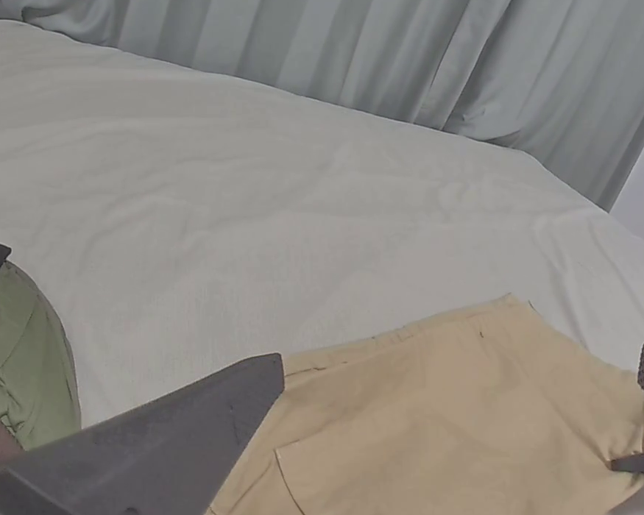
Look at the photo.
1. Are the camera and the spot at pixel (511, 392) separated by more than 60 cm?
No.
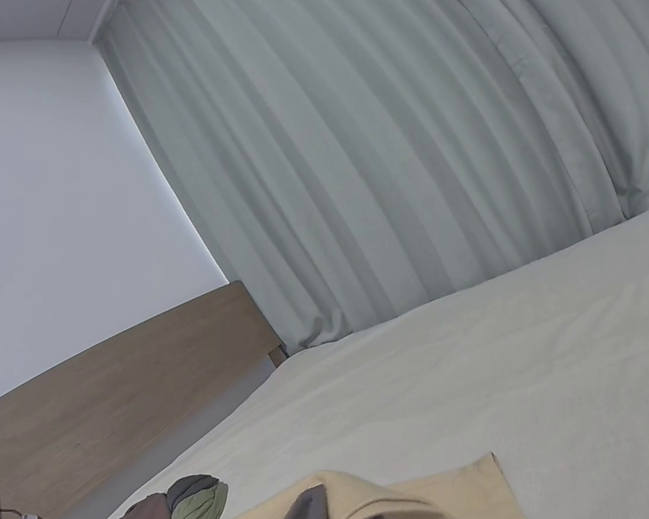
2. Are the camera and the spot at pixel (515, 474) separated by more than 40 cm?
No.
